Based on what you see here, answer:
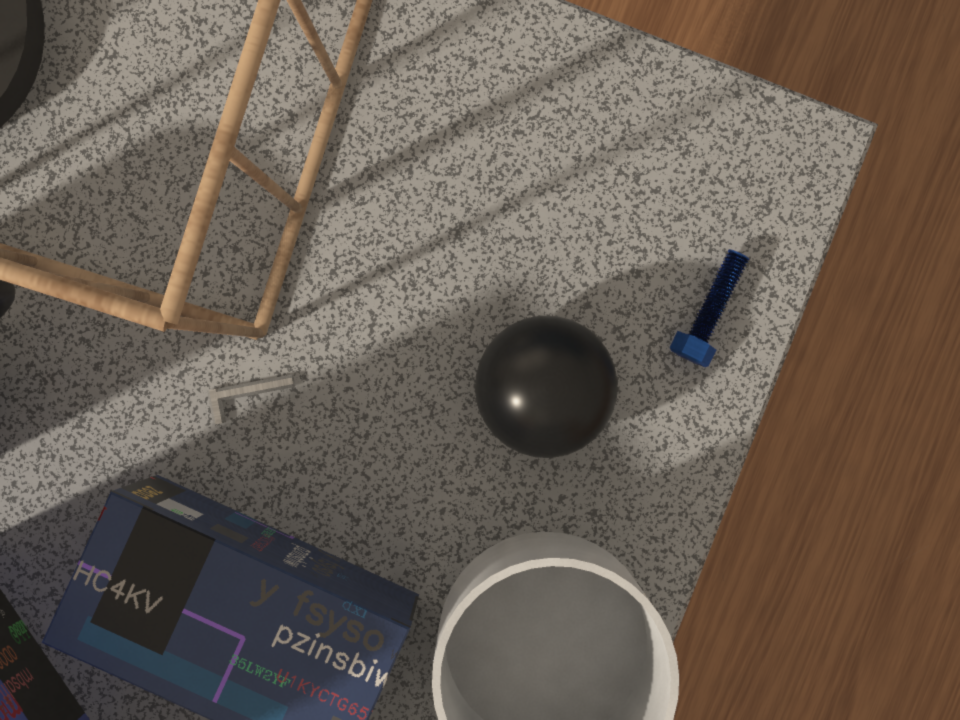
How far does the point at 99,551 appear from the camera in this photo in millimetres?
534

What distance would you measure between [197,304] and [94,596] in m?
0.14

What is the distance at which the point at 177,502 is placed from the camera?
57.1cm

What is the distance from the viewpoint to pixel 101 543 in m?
0.53

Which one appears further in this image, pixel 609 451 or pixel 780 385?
pixel 780 385

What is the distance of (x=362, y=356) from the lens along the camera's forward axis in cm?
61.3

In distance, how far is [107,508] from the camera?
1.750 feet

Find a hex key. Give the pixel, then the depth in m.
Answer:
(243, 392), 0.608 m

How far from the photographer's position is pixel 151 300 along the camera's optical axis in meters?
0.60

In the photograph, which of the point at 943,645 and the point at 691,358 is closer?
the point at 691,358

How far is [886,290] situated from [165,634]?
3.559 ft

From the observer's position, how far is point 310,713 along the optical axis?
1.750ft

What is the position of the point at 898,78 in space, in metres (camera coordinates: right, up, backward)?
(0.419, 0.282, -1.470)

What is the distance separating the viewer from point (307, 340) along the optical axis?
613mm

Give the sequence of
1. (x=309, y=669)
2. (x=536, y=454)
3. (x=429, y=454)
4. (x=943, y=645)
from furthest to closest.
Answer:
(x=943, y=645) > (x=429, y=454) > (x=536, y=454) > (x=309, y=669)

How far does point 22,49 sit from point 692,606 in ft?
3.40

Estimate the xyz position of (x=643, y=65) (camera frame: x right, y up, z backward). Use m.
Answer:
(0.068, 0.123, -0.613)

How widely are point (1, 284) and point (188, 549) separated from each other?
123 millimetres

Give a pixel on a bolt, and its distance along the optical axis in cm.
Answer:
(710, 312), 60.2 cm
